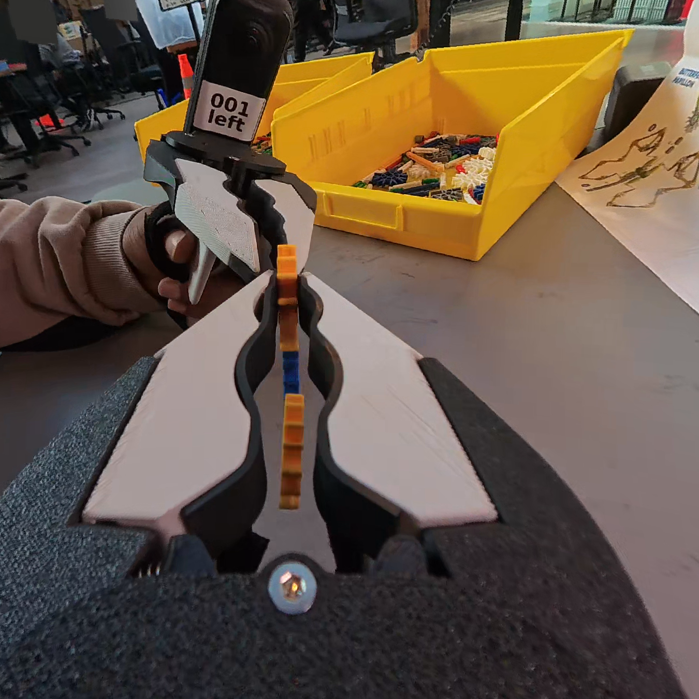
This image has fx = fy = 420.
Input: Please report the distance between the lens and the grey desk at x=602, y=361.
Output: Around 25.6 cm.
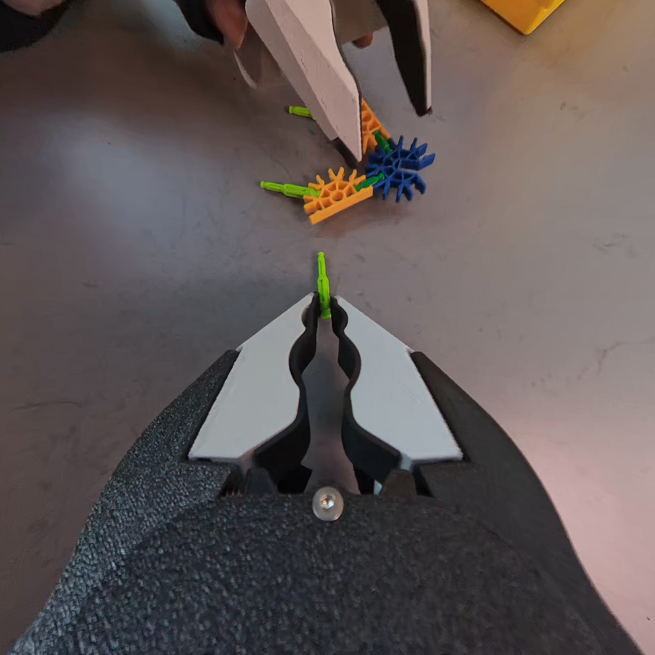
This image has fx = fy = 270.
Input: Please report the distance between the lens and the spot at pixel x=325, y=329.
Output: Around 15.3 cm.
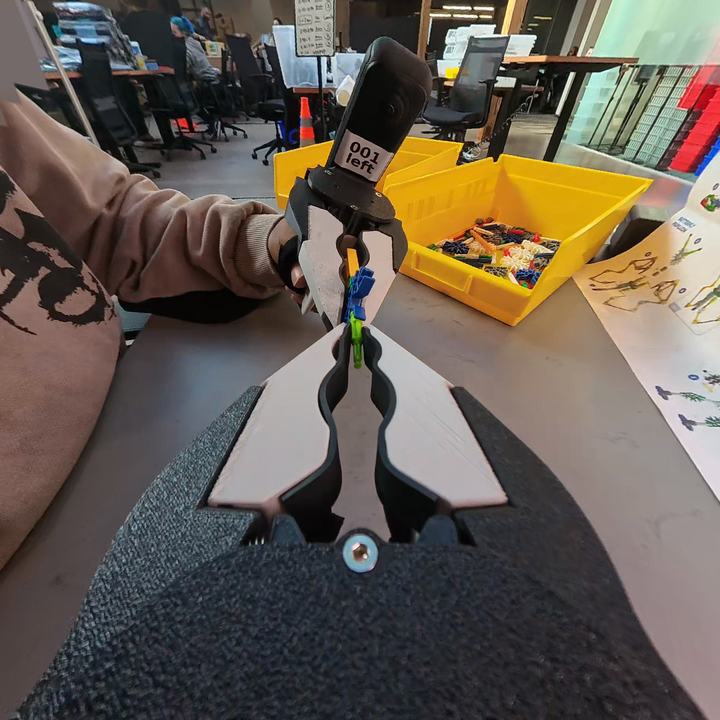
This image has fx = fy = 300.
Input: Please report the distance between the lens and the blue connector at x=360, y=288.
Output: Around 15.0 cm.
